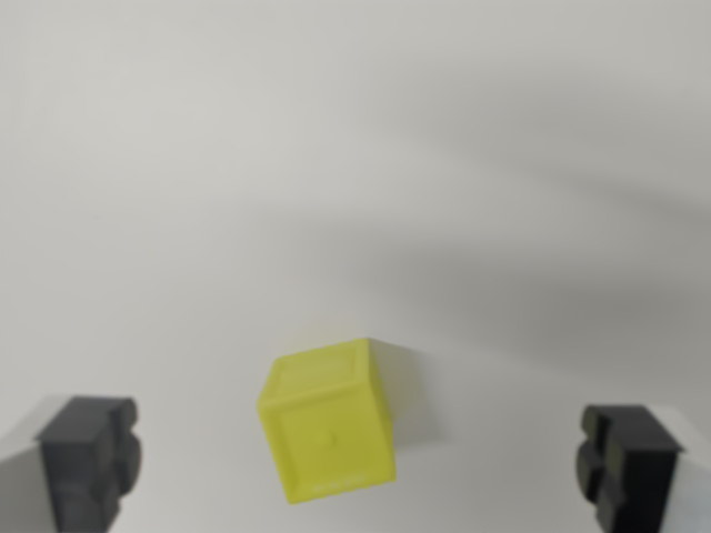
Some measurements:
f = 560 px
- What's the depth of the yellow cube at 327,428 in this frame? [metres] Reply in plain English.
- Looking through the camera, the yellow cube at 327,428 is about 0.263 metres away.
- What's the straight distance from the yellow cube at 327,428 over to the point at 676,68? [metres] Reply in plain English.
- A straight line from the yellow cube at 327,428 to the point at 676,68 would be 0.240 metres long.
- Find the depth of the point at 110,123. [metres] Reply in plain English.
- The z-distance from the camera to the point at 110,123 is 0.283 metres.
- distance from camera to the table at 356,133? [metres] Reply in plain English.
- Along the camera's viewing axis, the table at 356,133 is 0.282 metres out.
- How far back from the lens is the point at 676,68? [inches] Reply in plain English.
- From the viewpoint of this photo, the point at 676,68 is 10.8 inches away.
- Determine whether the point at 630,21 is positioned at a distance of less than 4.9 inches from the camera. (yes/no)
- No
